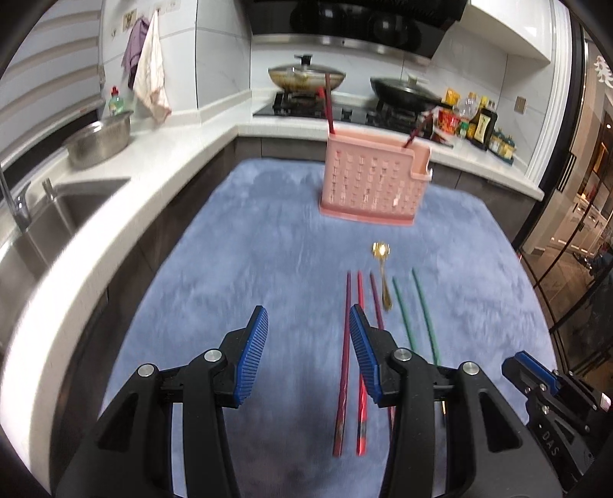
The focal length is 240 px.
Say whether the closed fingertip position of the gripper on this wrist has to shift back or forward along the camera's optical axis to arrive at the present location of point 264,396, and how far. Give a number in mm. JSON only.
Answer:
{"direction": "forward", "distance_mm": 77}

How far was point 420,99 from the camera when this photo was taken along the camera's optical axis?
69.1 centimetres

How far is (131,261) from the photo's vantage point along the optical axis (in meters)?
0.314

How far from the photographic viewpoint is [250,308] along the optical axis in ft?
0.927

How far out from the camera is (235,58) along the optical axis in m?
0.758

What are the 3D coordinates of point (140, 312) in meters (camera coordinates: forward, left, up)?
(0.256, 0.228, -0.088)

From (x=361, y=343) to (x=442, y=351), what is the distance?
23.6cm

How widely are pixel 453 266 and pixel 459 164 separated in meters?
0.528

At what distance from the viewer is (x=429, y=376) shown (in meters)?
0.062

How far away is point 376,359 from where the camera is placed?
7.6 cm

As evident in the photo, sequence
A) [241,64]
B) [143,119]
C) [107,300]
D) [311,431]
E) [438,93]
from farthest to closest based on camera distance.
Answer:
[438,93] → [241,64] → [143,119] → [107,300] → [311,431]

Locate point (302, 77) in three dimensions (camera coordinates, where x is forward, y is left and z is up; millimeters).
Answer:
(689, 17, 617)

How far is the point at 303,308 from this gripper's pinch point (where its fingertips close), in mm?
163

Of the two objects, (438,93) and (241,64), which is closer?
(241,64)

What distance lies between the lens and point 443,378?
0.215 ft

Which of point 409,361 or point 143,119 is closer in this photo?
point 409,361

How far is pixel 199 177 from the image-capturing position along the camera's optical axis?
0.507 metres

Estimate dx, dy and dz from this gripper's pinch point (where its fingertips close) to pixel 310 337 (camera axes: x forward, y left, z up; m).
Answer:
(0.131, -0.004, -0.068)

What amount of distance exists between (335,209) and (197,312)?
284 mm

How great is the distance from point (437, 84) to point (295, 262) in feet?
4.249

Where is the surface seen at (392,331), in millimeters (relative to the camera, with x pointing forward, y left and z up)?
(269, -107, -103)

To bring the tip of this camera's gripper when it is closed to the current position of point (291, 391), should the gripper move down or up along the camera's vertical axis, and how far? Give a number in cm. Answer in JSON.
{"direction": "down", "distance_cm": 11.5}

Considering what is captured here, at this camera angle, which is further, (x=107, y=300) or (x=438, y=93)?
(x=438, y=93)

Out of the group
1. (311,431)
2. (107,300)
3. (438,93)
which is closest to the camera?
(311,431)

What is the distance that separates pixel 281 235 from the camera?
37.7 centimetres

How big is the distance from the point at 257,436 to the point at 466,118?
146.7cm

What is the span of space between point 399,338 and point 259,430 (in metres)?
0.194
